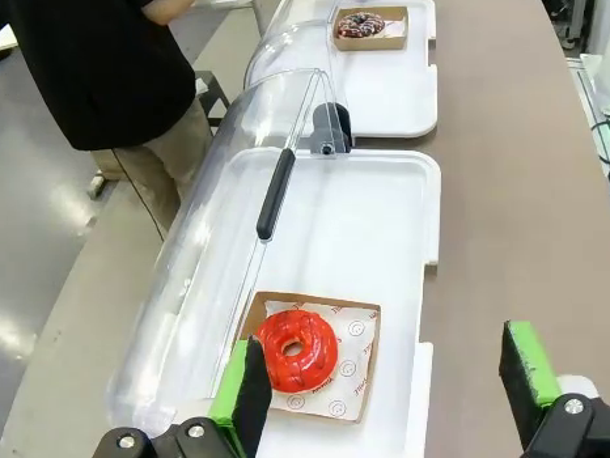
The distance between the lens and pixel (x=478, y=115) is 69.5 centimetres.
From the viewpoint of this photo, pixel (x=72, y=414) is 145.1 centimetres away.
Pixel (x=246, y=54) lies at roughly 251.3 centimetres from the camera.
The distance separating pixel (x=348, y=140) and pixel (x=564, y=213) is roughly 32.3 centimetres.
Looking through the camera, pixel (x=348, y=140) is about 68.2 centimetres away.
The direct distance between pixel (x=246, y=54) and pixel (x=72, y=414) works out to 199.9 centimetres.
